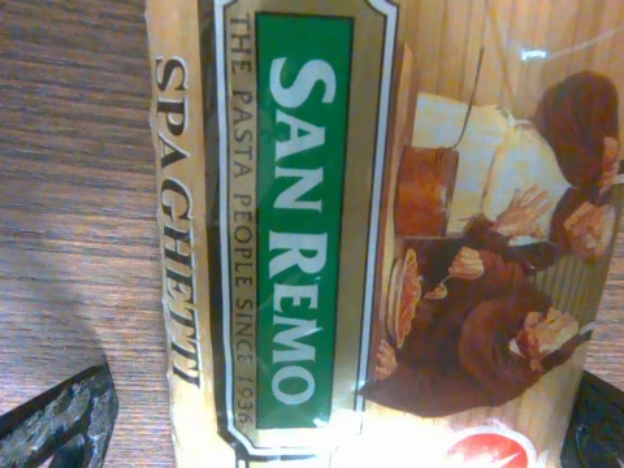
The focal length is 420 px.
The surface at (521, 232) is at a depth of 2.5 inches.
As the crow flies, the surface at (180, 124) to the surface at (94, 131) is 1.2 inches.
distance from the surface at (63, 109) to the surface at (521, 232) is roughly 3.3 inches
